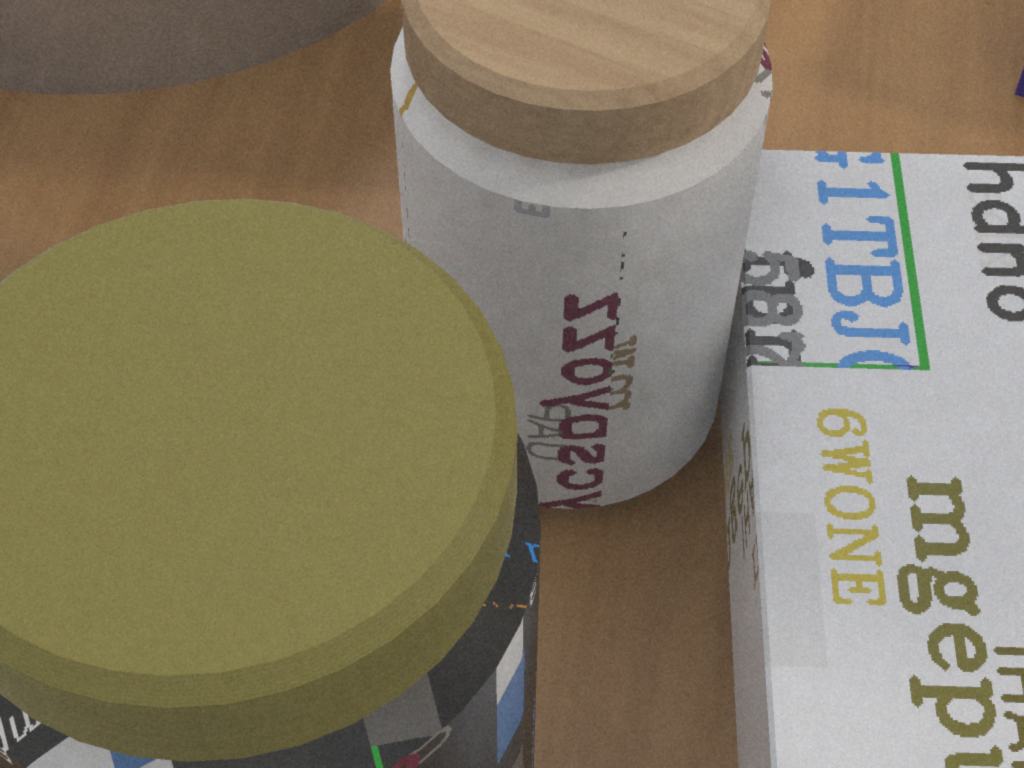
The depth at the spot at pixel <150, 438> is 0.154m.
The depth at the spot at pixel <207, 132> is 0.388m.
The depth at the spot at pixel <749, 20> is 0.247m.
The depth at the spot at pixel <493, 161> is 0.253m.
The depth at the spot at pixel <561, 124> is 0.241m.
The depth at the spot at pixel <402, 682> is 0.151m.
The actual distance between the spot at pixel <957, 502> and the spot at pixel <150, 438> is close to 0.168m.
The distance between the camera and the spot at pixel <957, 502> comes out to 0.281m.
